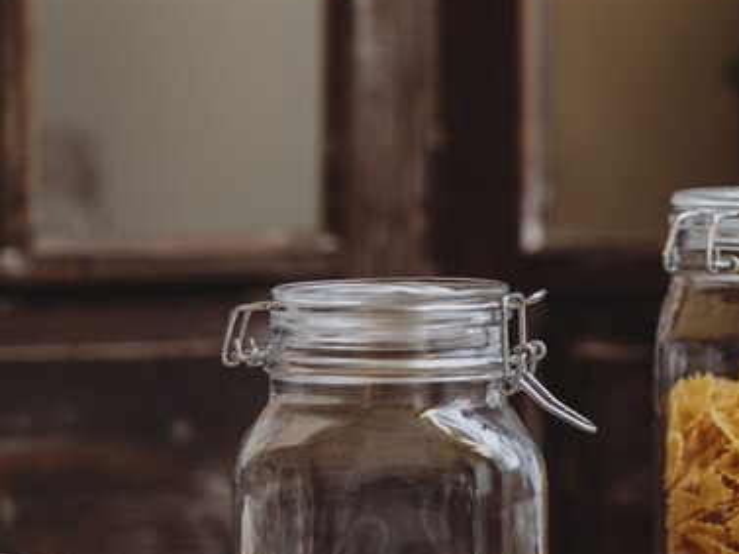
Operator: How far away does the glass jar lid at column 394, row 337 sit from the point where this was shot, in m? Reply in plain English.
Robot: It's roughly 1.152 m from the lens.
Operator: In this picture, how far from the camera is the wire bail clasp at column 530, row 361, in m? Reply in plain English.
Robot: 1.202 m.
Operator: length the glass jar lid at column 394, row 337 please
(Unit: m) Reply in plain English.
Robot: Estimated 0.112 m.
